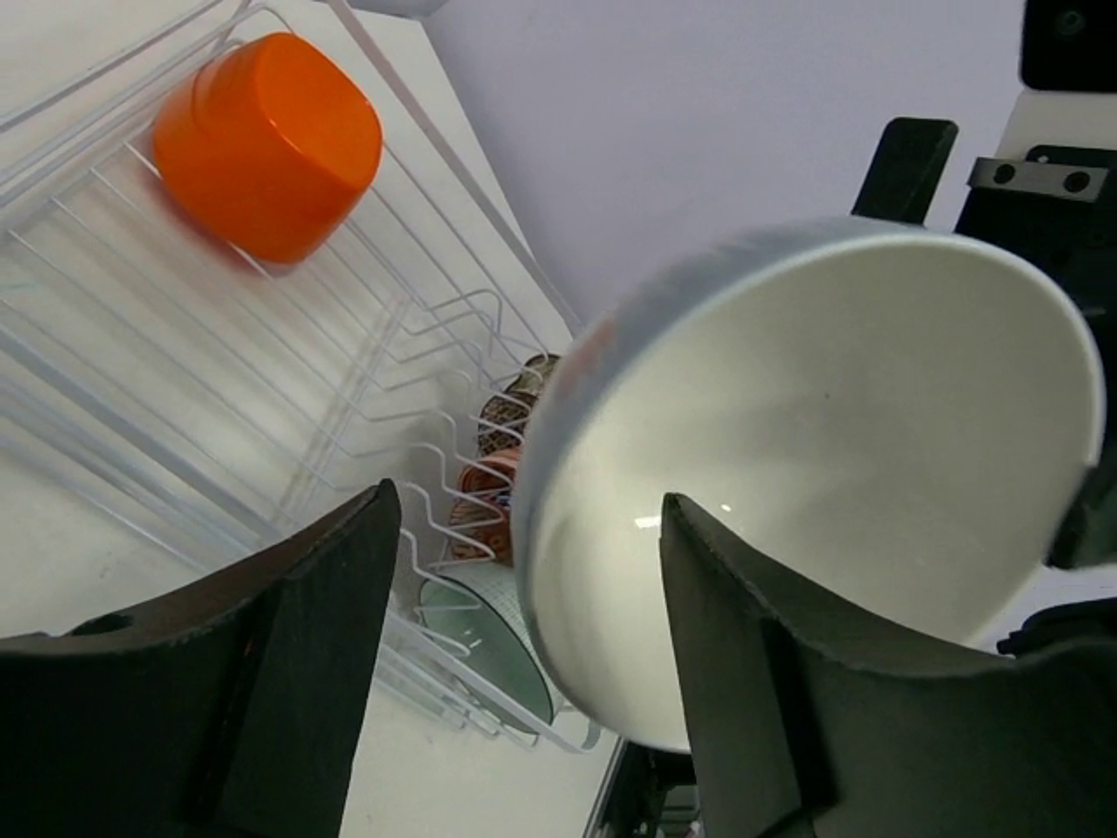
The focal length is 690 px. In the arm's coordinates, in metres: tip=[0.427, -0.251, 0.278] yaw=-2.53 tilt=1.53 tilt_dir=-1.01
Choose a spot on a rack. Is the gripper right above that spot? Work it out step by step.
Rack: pixel (210, 367)
Going straight down, the gripper lands at: (19, 680)
Gap right in the image ~ 0.022 m
Gap up in the image ~ 0.179 m
Image right, in the arm's axes = (cos(yaw), sin(yaw)) = (cos(-2.53), sin(-2.53)) = (-0.819, -0.574)
Image up, in the arm's axes = (-sin(yaw), cos(yaw)) = (0.574, -0.819)
Move = gap right * image right + gap up * image up = 0.022 * (-0.819, -0.574) + 0.179 * (0.574, -0.819) = (0.085, -0.159) m
Goal = tip + move = (0.427, -0.251) + (0.085, -0.159) = (0.512, -0.410) m
Length of the move = sqrt(0.085**2 + (-0.159)**2) = 0.180 m
Lined up (within 0.02 m)? 0.180 >= 0.02, so no
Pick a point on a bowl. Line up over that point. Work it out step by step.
Bowl: pixel (822, 453)
Going straight down, the gripper lands at: (19, 680)
Gap right in the image ~ 0.060 m
Gap up in the image ~ 0.026 m
Image right, in the arm's axes = (cos(yaw), sin(yaw)) = (cos(-2.53), sin(-2.53)) = (-0.819, -0.574)
Image up, in the arm's axes = (-sin(yaw), cos(yaw)) = (0.574, -0.819)
Move = gap right * image right + gap up * image up = 0.060 * (-0.819, -0.574) + 0.026 * (0.574, -0.819) = (-0.034, -0.056) m
Goal = tip + move = (0.427, -0.251) + (-0.034, -0.056) = (0.393, -0.307) m
Length of the move = sqrt((-0.034)**2 + (-0.056)**2) = 0.066 m
Lined up already (within 0.02 m)? 0.066 >= 0.02, so no
